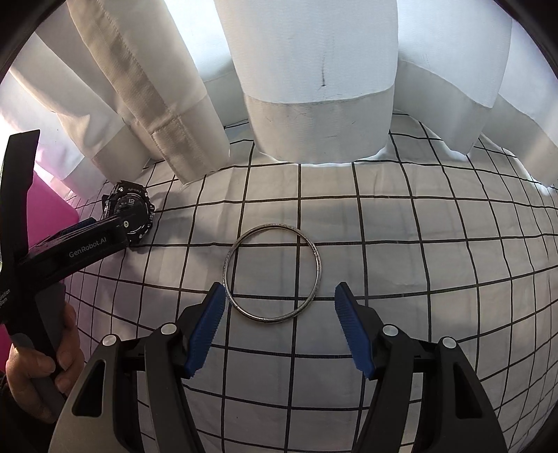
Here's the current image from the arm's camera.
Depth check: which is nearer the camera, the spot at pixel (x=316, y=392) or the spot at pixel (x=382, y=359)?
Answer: the spot at pixel (x=382, y=359)
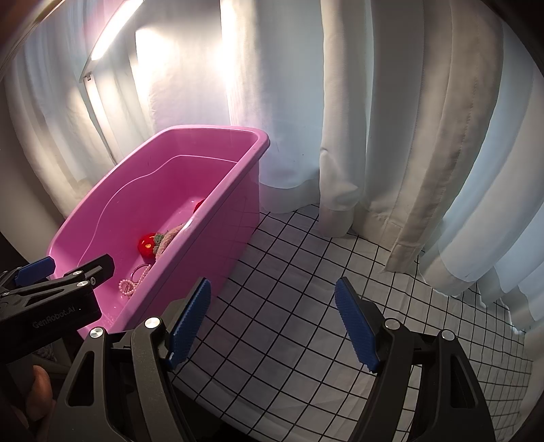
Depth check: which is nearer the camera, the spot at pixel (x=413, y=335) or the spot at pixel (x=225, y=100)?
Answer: the spot at pixel (x=413, y=335)
